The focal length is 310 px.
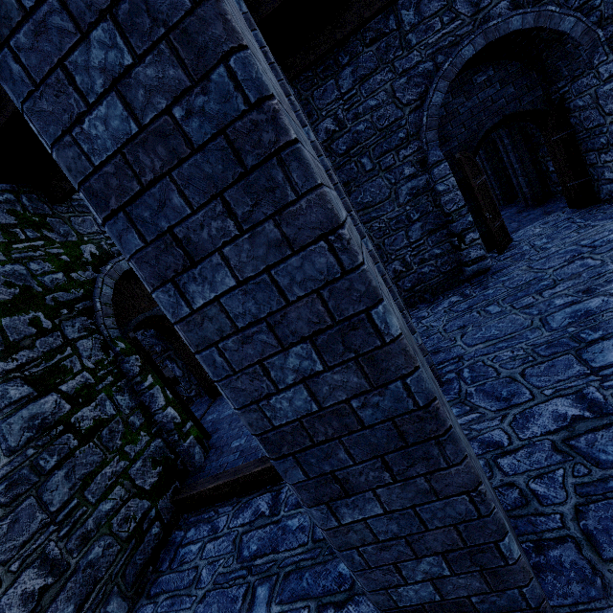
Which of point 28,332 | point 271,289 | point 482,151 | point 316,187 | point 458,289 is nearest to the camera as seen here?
point 316,187

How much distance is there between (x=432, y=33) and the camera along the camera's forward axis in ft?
19.2

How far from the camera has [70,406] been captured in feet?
14.1

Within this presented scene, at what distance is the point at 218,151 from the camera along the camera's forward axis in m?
1.25

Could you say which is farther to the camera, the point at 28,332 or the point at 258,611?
the point at 28,332

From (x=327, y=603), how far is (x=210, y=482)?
104 inches

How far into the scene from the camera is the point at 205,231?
1.37 metres

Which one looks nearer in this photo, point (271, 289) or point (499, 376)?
point (271, 289)

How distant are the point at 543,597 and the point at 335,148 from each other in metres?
7.19

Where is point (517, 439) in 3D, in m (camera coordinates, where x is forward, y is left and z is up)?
(3.14, -2.16, -1.36)

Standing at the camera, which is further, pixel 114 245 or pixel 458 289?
pixel 458 289

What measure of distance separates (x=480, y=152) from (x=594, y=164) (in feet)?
16.5

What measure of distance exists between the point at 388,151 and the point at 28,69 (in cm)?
652

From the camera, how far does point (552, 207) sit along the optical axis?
339 inches

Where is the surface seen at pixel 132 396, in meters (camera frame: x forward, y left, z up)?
(5.20, 2.95, -1.52)

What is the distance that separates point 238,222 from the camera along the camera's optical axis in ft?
4.36

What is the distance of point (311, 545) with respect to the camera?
3314 millimetres

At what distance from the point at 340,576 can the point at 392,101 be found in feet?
25.3

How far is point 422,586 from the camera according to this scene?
1.86 m

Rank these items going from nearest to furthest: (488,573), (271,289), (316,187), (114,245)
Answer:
1. (316,187)
2. (271,289)
3. (488,573)
4. (114,245)

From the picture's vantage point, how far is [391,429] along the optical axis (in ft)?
5.06

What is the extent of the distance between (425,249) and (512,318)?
2.67 m

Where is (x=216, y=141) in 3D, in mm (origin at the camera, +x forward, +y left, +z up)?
(1238, 362, 668)
